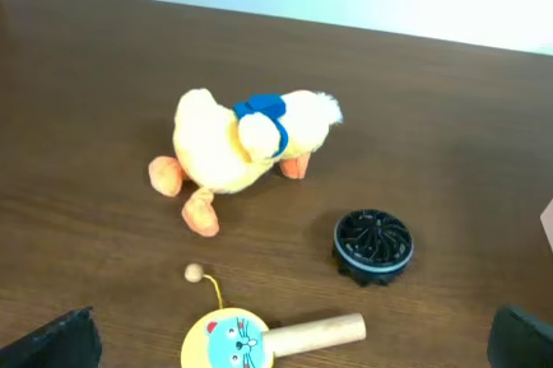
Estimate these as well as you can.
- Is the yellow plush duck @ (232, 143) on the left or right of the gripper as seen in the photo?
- Left
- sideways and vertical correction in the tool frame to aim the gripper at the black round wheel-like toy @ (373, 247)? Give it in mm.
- Right: 50 mm / down: 82 mm
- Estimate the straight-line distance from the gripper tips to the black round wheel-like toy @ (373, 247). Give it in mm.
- About 179 mm
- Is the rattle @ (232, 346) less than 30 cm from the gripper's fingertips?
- Yes
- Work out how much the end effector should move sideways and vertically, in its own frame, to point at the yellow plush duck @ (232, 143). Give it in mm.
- Left: 43 mm / down: 26 mm
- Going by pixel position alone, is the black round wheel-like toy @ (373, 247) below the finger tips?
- No
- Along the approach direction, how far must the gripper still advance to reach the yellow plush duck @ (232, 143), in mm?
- About 193 mm
